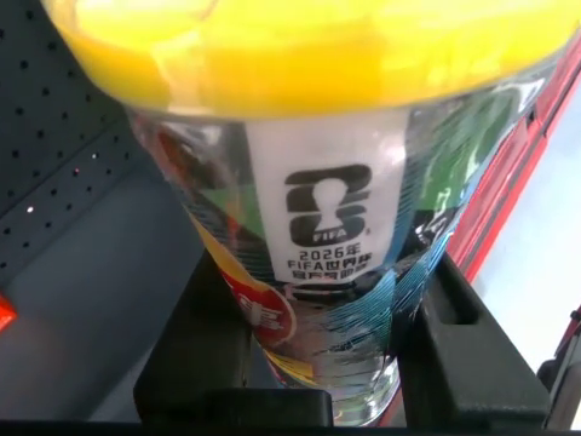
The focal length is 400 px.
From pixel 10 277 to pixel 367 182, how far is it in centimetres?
38.8

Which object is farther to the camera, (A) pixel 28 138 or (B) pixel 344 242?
(A) pixel 28 138

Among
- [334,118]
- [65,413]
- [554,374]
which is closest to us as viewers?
[334,118]

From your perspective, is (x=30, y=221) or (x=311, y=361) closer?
(x=311, y=361)

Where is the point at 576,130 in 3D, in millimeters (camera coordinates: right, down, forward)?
(1148, -352, 1603)

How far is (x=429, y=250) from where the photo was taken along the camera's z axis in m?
0.059

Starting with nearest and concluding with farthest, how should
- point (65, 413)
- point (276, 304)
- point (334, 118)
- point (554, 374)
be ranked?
point (334, 118), point (276, 304), point (65, 413), point (554, 374)

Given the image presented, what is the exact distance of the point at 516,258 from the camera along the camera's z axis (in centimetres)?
130.0

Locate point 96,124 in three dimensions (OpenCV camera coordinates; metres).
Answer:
(-0.170, -0.082, 0.346)

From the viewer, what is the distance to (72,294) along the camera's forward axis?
32.6cm

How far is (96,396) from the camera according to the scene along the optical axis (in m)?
0.278

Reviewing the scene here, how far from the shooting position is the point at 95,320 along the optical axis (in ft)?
1.023

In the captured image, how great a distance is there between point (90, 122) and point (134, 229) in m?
0.099

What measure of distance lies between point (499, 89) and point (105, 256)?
0.356m

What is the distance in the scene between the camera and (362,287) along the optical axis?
0.059 m

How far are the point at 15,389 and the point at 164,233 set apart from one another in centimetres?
15.9

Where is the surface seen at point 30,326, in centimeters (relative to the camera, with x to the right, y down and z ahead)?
(-20.8, 8.7, 31.2)

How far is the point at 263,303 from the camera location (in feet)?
0.208

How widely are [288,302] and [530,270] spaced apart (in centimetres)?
144.2

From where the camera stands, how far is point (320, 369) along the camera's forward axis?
80 mm

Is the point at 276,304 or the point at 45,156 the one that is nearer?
the point at 276,304

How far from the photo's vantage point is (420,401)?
71mm

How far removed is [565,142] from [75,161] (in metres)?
1.784
